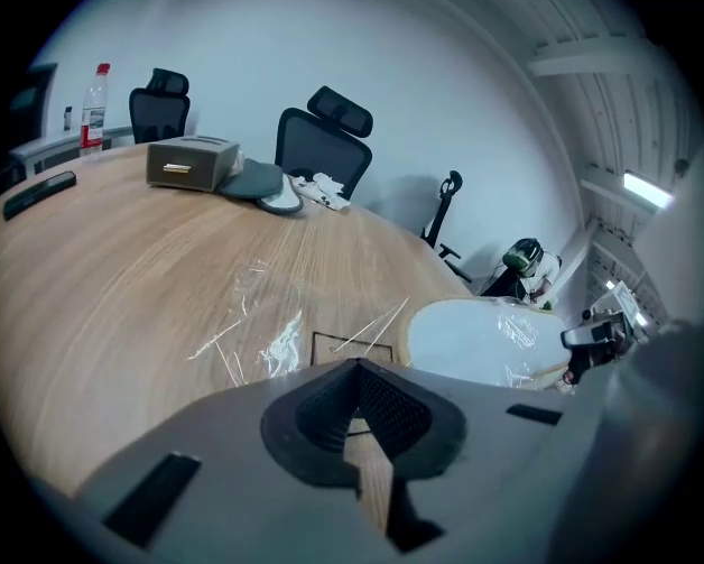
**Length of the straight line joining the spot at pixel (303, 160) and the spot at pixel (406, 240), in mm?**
The distance is about 644 mm.

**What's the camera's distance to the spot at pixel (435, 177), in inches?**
Maybe 48.7 in.

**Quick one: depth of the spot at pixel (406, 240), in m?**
I'd estimate 0.545 m.

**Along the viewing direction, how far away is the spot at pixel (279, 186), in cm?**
Roughly 29.2 cm from the viewpoint.

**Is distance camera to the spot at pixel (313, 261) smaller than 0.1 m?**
No

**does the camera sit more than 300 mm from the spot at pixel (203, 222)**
No

